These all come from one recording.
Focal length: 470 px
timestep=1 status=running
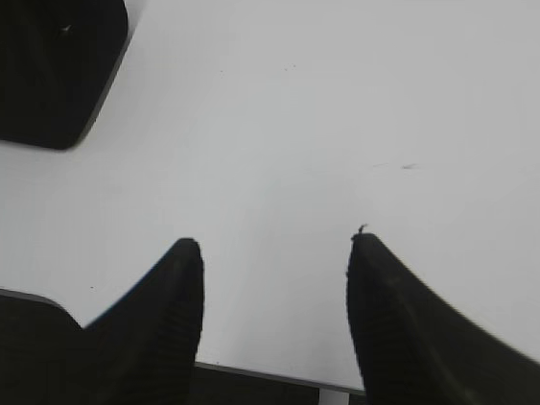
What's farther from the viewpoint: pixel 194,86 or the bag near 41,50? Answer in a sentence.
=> Between pixel 194,86 and the bag near 41,50, the more distant from the lens is pixel 194,86.
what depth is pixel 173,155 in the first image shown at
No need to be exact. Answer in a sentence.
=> Along the camera's viewing axis, pixel 173,155 in the first image shown is 38 centimeters out.
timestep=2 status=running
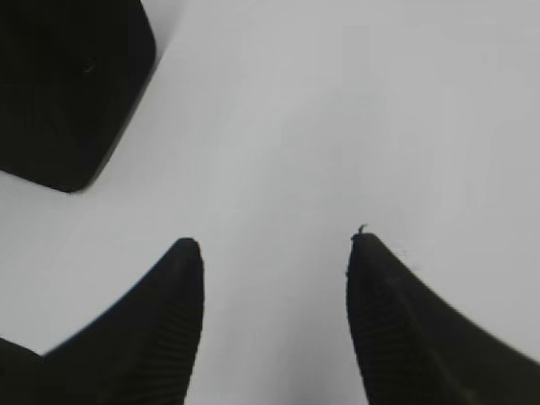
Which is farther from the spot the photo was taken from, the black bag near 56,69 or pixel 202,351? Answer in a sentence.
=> Ranking the black bag near 56,69 and pixel 202,351 by depth, the farther comes out as pixel 202,351.
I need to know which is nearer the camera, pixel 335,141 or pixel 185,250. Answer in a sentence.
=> Between pixel 335,141 and pixel 185,250, the one more in the foreground is pixel 185,250.
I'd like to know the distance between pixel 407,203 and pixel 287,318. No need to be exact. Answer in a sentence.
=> From pixel 407,203 to pixel 287,318 it is 15 centimeters.
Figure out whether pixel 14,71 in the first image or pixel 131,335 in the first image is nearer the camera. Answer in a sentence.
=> Between pixel 131,335 in the first image and pixel 14,71 in the first image, the one more in the foreground is pixel 131,335 in the first image.
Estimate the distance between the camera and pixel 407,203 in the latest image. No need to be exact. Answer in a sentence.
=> The camera is separated from pixel 407,203 in the latest image by 42 centimeters.
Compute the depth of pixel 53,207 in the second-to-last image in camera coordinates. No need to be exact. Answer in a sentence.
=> The camera depth at pixel 53,207 in the second-to-last image is 36 centimeters.
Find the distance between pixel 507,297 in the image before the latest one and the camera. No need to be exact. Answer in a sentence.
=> Seen from the camera, pixel 507,297 in the image before the latest one lies at a depth of 34 centimeters.
